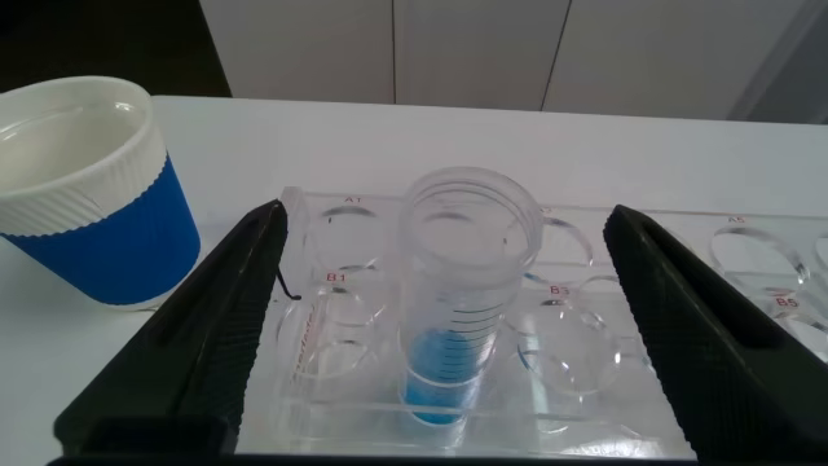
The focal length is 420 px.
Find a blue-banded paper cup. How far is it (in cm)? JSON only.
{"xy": [96, 218], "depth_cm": 15.6}
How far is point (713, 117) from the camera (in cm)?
80.1
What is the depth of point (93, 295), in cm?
19.4
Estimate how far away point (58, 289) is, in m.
0.21
